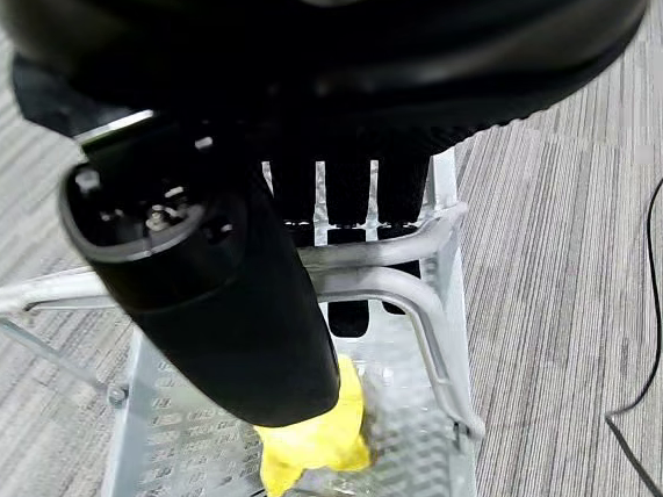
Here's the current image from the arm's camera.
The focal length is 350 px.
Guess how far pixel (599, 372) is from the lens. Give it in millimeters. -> 574 millimeters.
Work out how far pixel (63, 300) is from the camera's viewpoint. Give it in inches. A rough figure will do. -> 6 inches.
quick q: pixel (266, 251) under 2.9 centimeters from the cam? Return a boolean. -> False
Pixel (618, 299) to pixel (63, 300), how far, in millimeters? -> 797 millimeters.
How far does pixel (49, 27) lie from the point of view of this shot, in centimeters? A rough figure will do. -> 4 centimeters.
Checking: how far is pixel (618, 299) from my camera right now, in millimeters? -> 636 millimeters.
